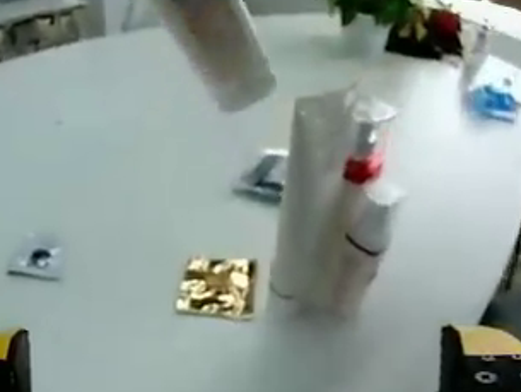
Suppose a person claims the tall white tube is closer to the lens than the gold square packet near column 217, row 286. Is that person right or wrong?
Right
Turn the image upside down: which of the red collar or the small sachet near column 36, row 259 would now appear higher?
The small sachet
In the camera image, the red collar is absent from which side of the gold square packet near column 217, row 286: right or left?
Left
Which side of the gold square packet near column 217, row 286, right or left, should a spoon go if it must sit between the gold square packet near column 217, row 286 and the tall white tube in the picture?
Right
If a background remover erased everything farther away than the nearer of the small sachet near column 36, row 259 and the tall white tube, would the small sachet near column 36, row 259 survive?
No
